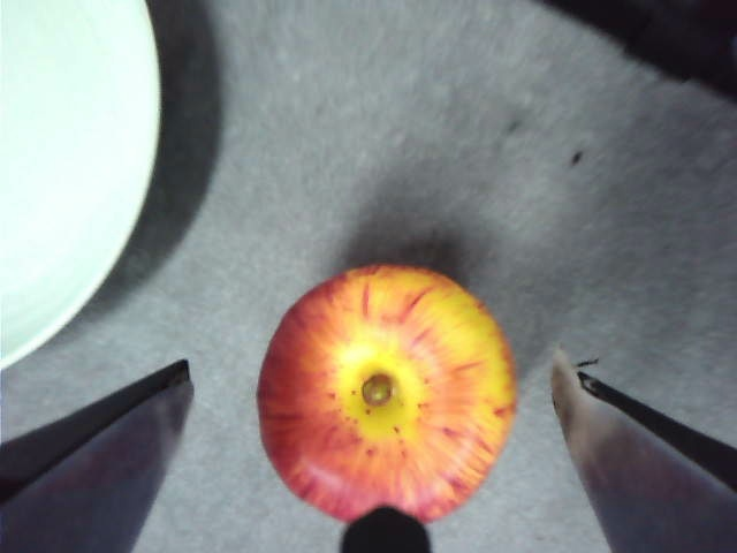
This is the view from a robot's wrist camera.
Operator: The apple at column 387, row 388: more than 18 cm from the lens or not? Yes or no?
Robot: No.
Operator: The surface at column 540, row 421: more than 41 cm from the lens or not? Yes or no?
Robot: No.
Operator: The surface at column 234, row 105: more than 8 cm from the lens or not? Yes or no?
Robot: Yes.
